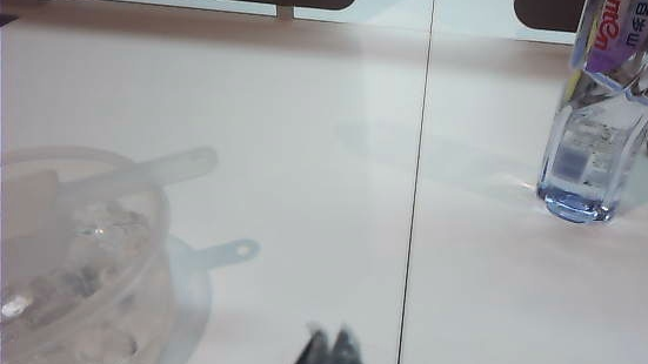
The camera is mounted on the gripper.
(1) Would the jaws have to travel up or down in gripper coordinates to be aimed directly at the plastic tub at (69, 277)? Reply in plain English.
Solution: In the gripper's own frame, pointing straight at the plastic tub at (69, 277) requires the gripper to move down.
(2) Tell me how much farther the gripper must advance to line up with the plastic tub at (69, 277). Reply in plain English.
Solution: Along the tool axis, the plastic tub at (69, 277) sits beyond the tool tip by 0.149 metres.
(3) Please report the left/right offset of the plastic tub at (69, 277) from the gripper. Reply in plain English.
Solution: Seen from the wrist camera, the plastic tub at (69, 277) is offset from the fingertips by 0.170 metres to the left.
